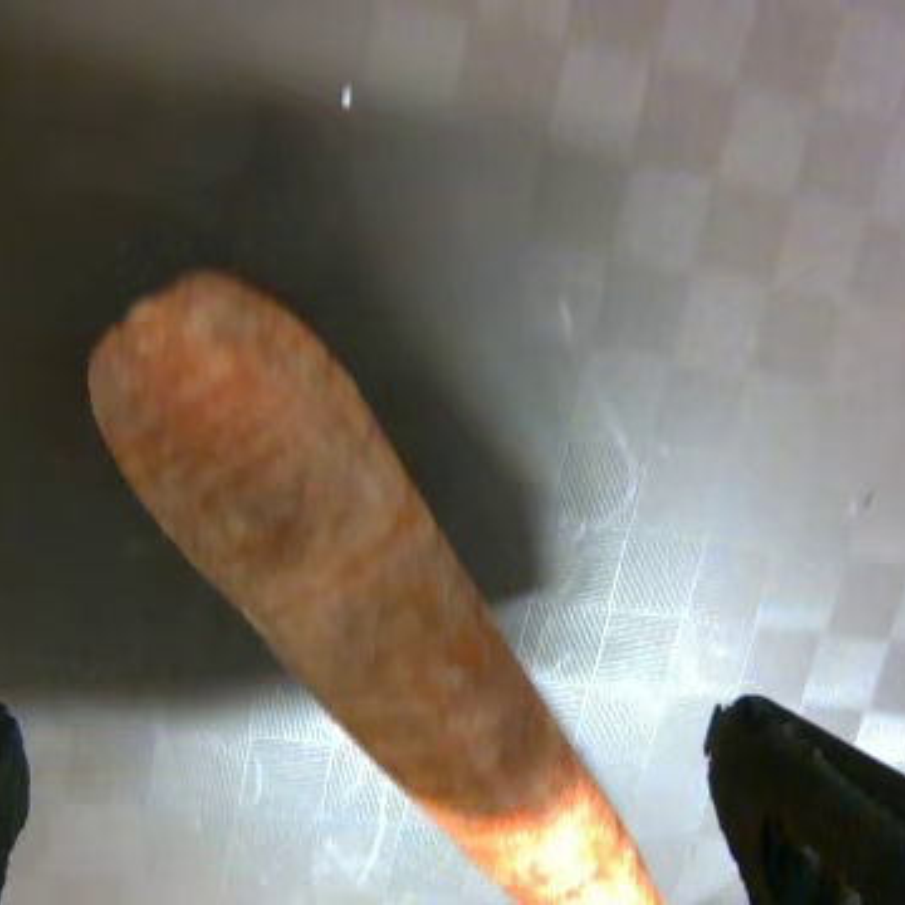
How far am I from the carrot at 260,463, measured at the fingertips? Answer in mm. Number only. 37
